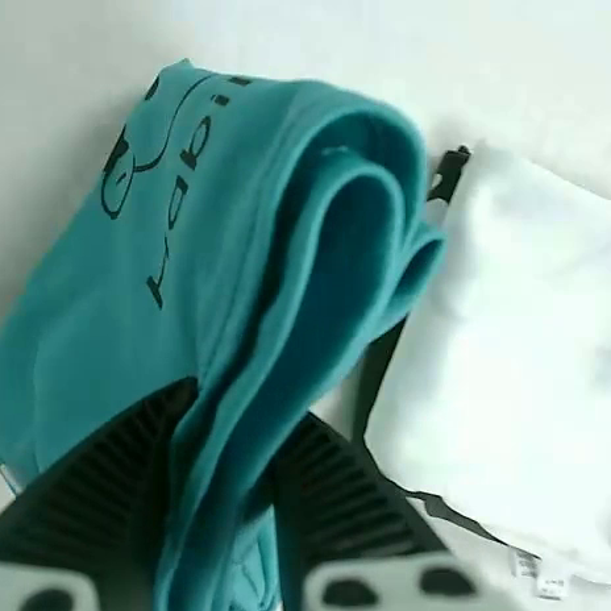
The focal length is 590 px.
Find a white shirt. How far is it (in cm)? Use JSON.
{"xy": [526, 382], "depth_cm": 23.2}
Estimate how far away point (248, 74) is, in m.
0.248
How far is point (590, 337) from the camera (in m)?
0.236
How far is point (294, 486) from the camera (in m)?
0.099
